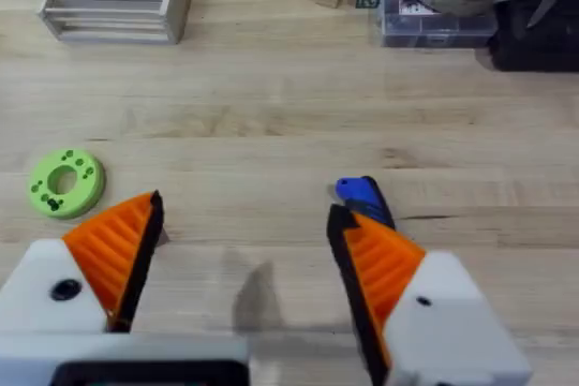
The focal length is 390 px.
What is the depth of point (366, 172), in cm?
45.3
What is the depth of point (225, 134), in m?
0.490
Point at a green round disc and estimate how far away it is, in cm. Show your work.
Pixel: (60, 205)
Opposite edges: (29, 183), (104, 183)
Apparent size = 104 - 29 = 75 px
Actual size ~ 9.1 cm
Distance from the camera = focal length * actual size / apparent size = 390 * 9.1 / 75 = 47.3 cm
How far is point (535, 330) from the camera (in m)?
0.378
